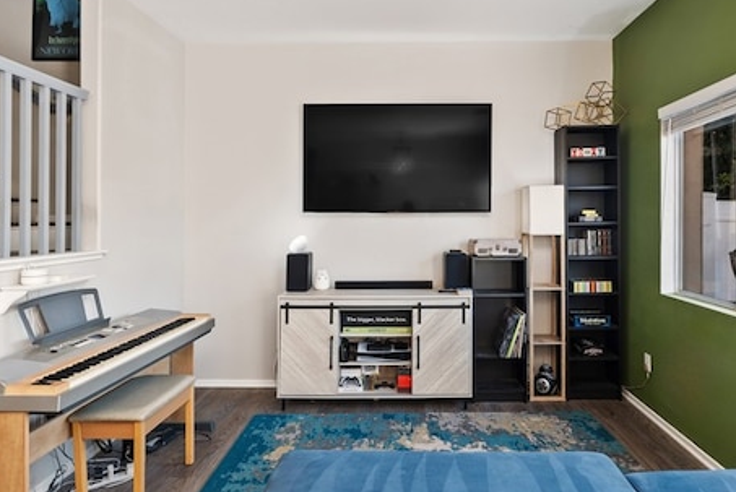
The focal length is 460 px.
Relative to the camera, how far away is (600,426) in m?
2.85

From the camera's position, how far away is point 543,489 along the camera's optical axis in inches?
56.3

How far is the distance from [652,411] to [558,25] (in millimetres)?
2694

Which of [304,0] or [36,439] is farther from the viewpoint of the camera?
[304,0]

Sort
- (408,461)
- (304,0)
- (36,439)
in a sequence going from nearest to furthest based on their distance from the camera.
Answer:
(408,461)
(36,439)
(304,0)

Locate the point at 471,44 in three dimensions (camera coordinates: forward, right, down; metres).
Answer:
(3.43, 0.82, -1.58)

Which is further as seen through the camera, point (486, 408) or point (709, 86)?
point (486, 408)

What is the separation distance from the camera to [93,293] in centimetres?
255

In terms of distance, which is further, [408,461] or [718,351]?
[718,351]

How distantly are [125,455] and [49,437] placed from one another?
25.8 inches

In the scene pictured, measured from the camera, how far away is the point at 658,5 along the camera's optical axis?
105 inches

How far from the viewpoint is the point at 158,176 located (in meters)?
3.27

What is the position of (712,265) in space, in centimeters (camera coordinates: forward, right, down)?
(243, 193, 11)

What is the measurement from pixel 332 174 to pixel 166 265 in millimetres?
1368

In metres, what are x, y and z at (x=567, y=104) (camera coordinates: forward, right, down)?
(3.40, 1.57, -1.11)

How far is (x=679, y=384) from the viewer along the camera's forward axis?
8.45 ft

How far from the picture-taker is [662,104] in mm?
2683

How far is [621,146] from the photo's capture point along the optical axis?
323 cm

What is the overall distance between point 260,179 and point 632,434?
3.09 m

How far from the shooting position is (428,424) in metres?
2.96

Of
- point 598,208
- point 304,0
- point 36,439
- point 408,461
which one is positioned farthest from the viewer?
point 598,208

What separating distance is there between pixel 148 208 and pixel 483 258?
2328 mm

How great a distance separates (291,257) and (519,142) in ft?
6.37
